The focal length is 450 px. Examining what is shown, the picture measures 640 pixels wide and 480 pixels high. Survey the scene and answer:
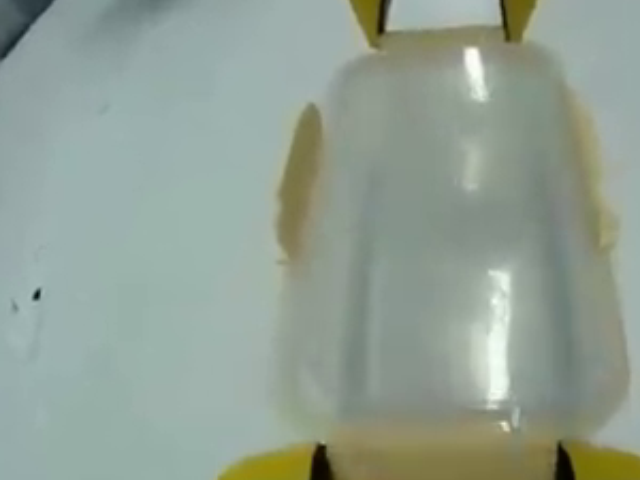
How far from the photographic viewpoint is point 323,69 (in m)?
0.34

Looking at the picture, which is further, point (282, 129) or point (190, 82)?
point (190, 82)

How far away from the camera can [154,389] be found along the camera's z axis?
24.9 centimetres

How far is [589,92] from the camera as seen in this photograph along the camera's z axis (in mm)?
255

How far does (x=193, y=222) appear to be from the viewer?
0.30 meters

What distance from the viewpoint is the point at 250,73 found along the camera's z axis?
0.37 metres

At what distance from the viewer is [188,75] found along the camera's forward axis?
1.330 ft

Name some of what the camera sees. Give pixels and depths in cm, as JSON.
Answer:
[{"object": "round white table", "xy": [103, 278], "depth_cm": 30.8}, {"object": "pale yellow end latch", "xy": [444, 474], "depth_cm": 9.8}, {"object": "domed lid", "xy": [455, 259], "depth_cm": 17.3}]

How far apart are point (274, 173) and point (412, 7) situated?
0.661ft

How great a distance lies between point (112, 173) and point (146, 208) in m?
0.07

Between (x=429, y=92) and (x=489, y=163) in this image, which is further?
(x=429, y=92)

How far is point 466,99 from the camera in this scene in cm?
19.7

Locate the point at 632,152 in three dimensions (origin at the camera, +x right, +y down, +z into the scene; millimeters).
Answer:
(186, -54, 223)

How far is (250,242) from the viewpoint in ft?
0.91

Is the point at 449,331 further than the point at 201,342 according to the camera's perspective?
No

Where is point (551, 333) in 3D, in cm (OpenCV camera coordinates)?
(8.7, 3.7, 15.5)

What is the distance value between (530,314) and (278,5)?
40.3 cm

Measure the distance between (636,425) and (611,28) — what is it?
0.993ft
